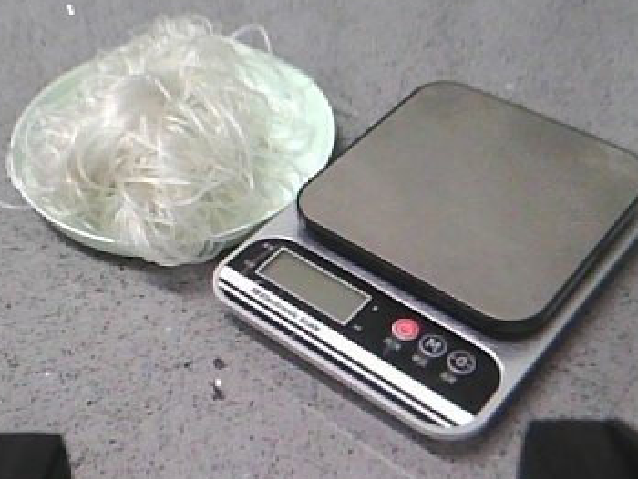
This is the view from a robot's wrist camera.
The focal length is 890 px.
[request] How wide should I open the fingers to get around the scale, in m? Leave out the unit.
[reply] 0.141
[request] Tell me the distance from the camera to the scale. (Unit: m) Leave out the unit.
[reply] 0.410
